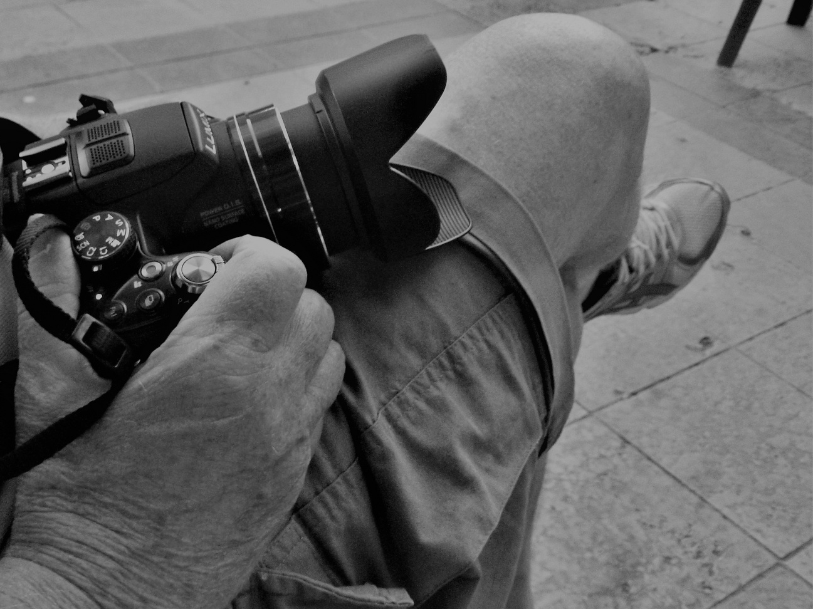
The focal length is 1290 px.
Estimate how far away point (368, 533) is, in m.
0.491
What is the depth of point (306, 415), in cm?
46.3
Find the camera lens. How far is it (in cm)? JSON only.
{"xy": [276, 180], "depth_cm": 50.6}
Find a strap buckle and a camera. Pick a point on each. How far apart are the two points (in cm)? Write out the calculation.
Strap buckle: at (103, 348), depth ≈ 44.0 cm
Camera: at (236, 183), depth ≈ 50.4 cm
Difference across the image ≈ 7.4 cm
Depth difference = 50.4 - 44.0 = 6.4 cm
Distance = √(difference across the image² + depth difference²) = √(7.4² + 6.4²) = 9.8 cm
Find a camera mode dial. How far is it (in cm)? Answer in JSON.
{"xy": [103, 238], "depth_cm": 46.3}
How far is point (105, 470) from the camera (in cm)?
44.3
